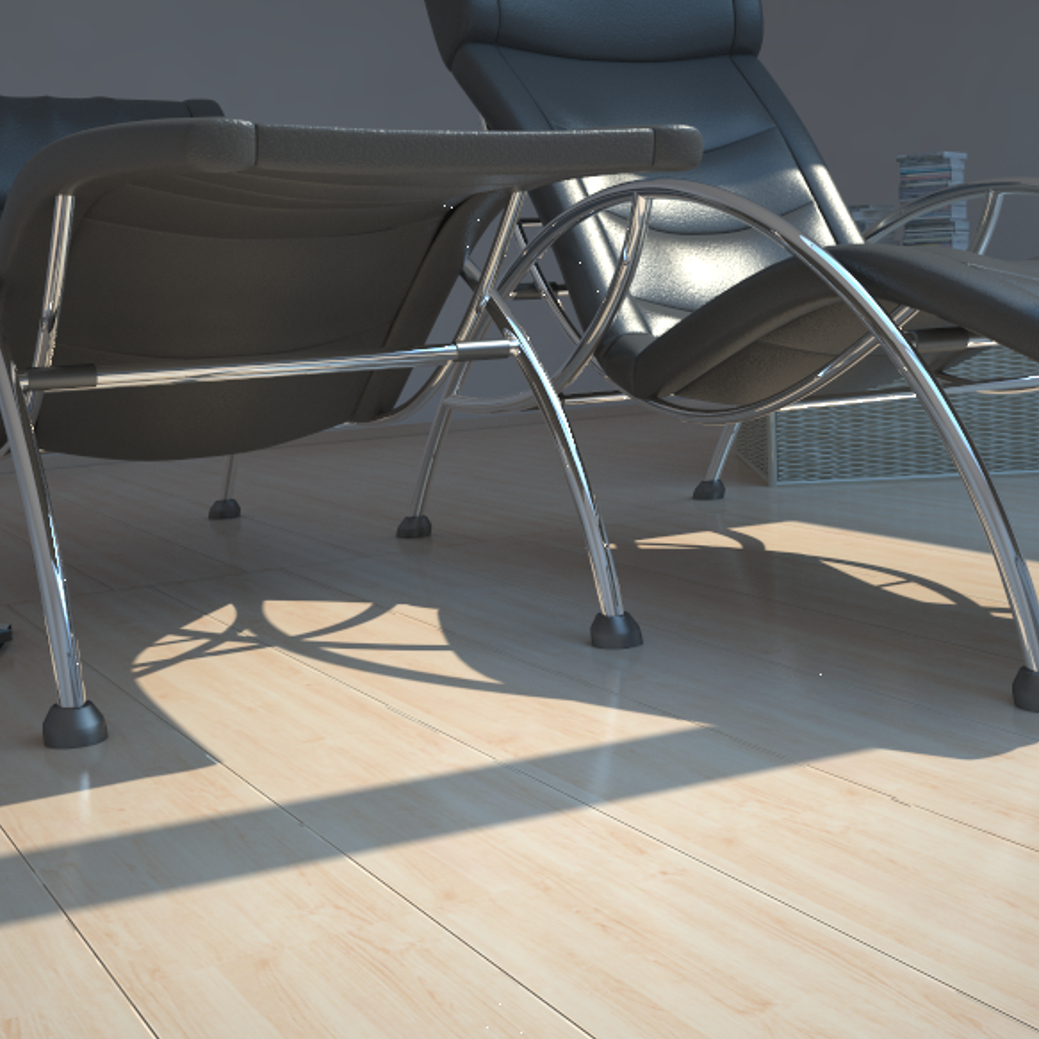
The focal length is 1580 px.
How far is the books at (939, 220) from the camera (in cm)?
401.6
